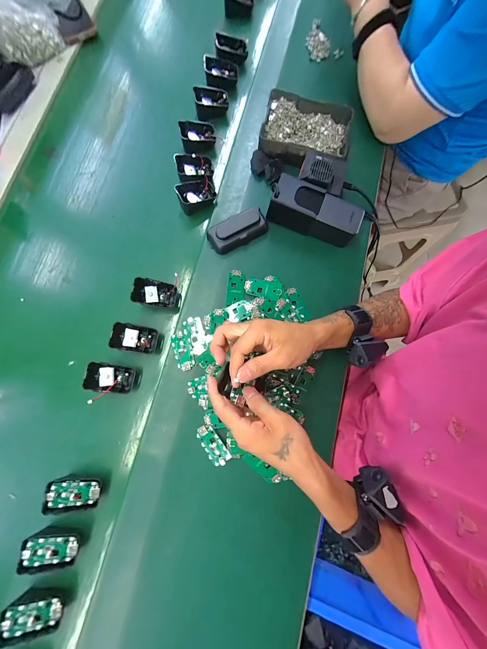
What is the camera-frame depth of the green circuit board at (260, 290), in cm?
41.6
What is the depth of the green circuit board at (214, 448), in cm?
37.0
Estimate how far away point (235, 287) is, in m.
0.41
